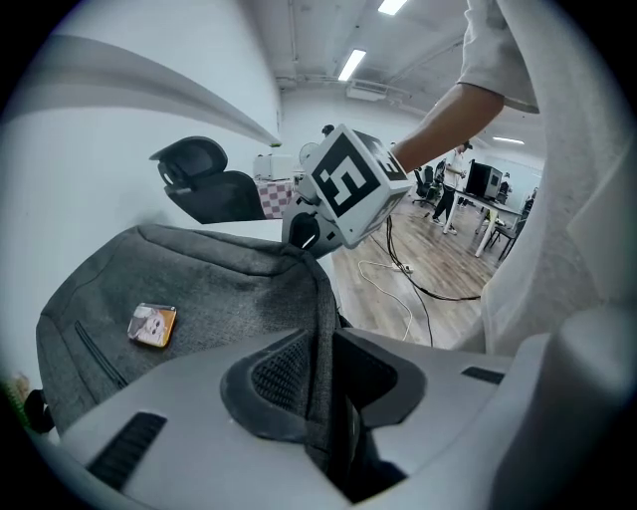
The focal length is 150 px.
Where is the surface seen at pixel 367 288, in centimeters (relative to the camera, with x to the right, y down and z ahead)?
(41.3, 28.5, 122.3)

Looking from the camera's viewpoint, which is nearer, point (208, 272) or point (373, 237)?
point (208, 272)

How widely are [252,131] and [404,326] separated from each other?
9.541 ft

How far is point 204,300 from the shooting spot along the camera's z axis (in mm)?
145

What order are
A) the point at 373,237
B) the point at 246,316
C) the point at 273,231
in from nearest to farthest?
the point at 246,316 → the point at 273,231 → the point at 373,237

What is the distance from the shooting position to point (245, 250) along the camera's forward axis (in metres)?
0.190

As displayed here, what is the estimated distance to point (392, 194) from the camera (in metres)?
0.099

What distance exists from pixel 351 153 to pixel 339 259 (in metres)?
1.480

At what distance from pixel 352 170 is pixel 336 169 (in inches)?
0.60

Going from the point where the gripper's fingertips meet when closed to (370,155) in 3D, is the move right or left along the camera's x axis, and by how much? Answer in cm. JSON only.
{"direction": "right", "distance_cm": 2.9}

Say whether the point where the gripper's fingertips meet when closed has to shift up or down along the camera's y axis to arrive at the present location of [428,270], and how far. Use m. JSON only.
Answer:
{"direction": "down", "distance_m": 0.114}

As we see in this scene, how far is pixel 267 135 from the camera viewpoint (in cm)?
226.2

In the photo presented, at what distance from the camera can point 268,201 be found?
4.833 feet

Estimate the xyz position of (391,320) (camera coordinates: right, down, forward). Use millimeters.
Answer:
(515, 466, 957)

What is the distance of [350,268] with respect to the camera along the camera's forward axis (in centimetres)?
144.3

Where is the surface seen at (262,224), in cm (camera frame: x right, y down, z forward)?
(-16.3, -8.7, 41.1)

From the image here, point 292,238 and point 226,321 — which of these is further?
point 292,238

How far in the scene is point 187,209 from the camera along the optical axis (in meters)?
0.575

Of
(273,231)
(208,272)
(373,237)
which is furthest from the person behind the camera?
(373,237)

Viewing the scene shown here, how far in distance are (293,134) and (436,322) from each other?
4.733 metres

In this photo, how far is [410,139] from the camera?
13.7 centimetres

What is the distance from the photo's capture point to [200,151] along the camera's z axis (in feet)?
1.162

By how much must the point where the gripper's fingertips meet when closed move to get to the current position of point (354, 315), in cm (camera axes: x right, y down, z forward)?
(24.6, 37.7, 89.9)

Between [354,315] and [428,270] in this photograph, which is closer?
[354,315]

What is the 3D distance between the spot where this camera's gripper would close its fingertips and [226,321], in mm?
110

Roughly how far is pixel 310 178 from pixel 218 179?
474mm

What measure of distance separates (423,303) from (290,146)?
14.586 ft
